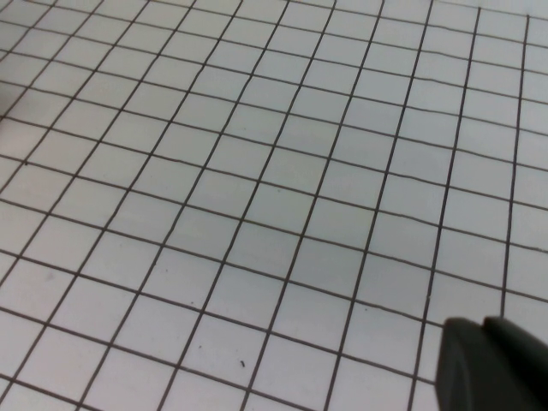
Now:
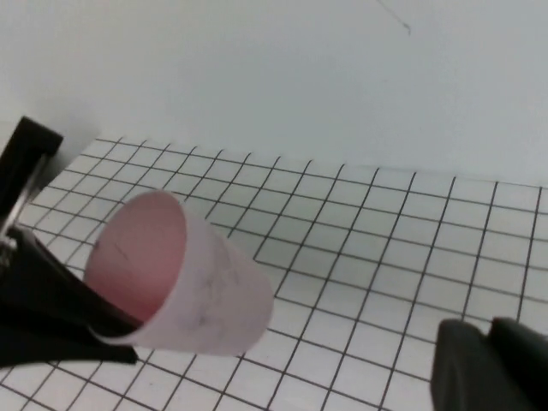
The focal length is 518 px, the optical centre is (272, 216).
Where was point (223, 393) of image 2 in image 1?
[52, 217]
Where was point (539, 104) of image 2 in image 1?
out of view
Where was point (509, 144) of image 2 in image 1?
out of view
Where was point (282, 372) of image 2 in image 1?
[129, 193]
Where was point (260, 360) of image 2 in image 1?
[103, 180]
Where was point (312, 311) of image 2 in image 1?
[170, 127]
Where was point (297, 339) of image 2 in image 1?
[150, 157]
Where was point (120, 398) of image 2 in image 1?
out of view
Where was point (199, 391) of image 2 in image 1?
[21, 216]
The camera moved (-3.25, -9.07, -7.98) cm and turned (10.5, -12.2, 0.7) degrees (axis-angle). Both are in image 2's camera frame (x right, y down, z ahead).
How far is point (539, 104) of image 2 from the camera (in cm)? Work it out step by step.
In image 1: out of view, so can't triangulate
Depth by eye ≈ 52.7 cm
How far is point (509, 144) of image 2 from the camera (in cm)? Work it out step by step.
In image 1: out of view, so can't triangulate
Depth by eye ≈ 57.4 cm
